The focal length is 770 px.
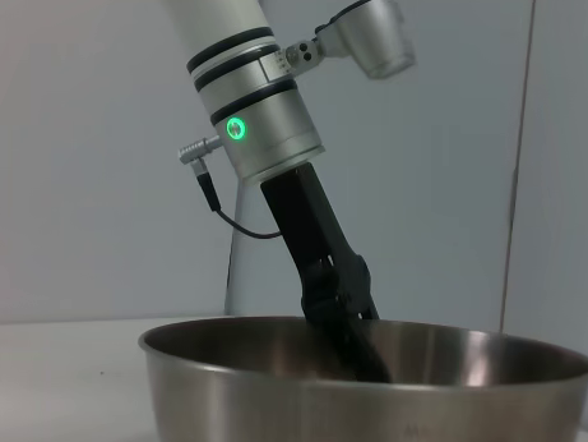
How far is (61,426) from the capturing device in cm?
51.4

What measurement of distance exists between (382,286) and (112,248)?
281 mm

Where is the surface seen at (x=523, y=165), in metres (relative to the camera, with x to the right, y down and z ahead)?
(0.209, -0.051, 0.703)

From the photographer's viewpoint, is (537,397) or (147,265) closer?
(537,397)

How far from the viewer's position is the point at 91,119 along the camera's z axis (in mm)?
777

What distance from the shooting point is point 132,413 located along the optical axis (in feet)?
1.82

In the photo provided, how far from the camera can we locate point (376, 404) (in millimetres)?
296

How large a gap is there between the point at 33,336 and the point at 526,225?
1.522ft

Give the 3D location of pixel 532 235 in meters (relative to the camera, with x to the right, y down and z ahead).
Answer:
(0.214, 0.013, 0.694)

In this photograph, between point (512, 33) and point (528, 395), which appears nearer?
point (528, 395)

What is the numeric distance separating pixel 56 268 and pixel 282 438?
53.1 centimetres

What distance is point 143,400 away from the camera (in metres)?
0.58

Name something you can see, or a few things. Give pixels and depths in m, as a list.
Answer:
- bowl [366, 424]: 0.297 m

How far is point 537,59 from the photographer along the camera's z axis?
692 millimetres

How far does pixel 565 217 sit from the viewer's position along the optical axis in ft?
2.19

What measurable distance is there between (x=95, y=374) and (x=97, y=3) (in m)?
0.36

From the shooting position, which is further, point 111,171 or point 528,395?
point 111,171

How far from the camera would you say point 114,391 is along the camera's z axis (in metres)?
0.59
